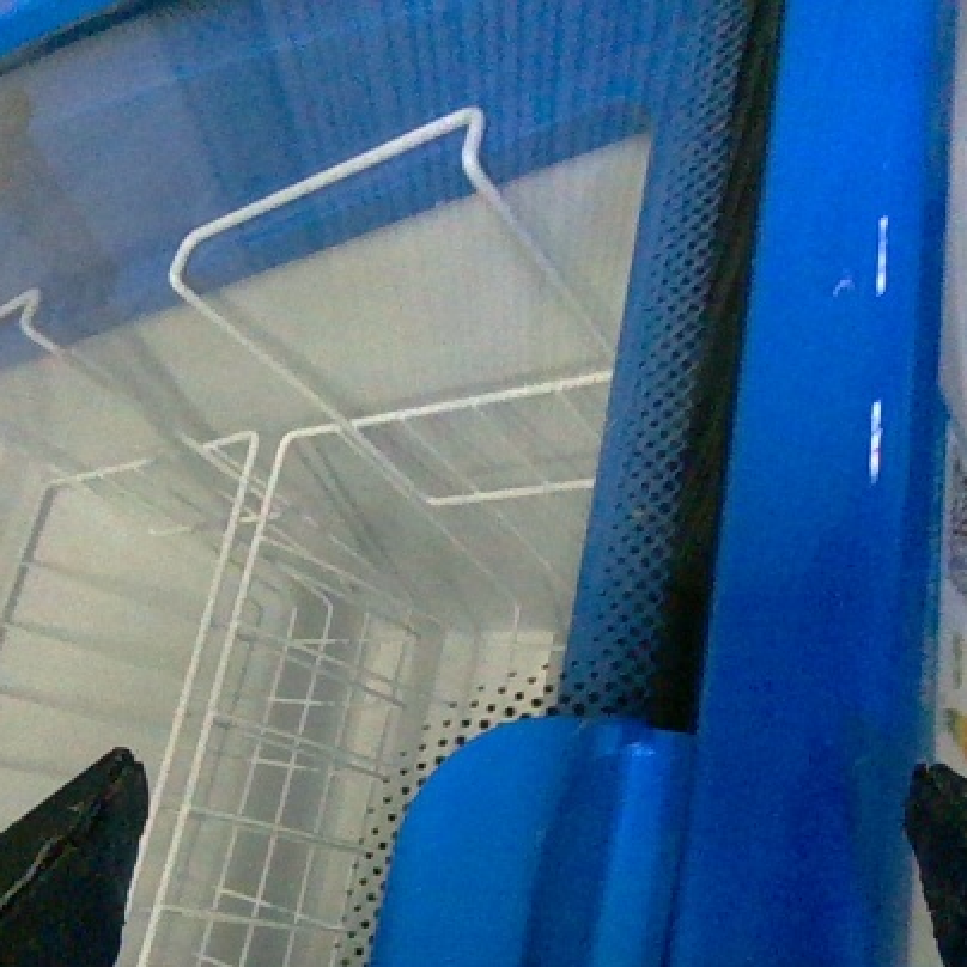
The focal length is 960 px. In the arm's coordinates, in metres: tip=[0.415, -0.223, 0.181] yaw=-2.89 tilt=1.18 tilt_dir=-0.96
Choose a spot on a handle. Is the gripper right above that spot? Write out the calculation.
Handle: pixel (489, 862)
Where the gripper would land: (643, 841)
Offset right in the picture ≈ -0.021 m
Offset up in the picture ≈ -0.001 m
Picture right, in the arm's axes = (cos(yaw), sin(yaw)) = (cos(-2.89), sin(-2.89)) = (-0.969, -0.249)
Picture up, in the arm's axes = (-sin(yaw), cos(yaw)) = (0.249, -0.969)
Move = offset right × picture right + offset up × picture up = -0.021 × (-0.969, -0.249) + (-0.001) × (0.249, -0.969) = (0.020, 0.006) m
New position = tip + move = (0.415, -0.223) + (0.020, 0.006) = (0.435, -0.217) m
Distance to move = √(0.020² + 0.006²) = 0.021 m
Lined up (within 0.02 m)? 0.021 ≥ 0.02, so no
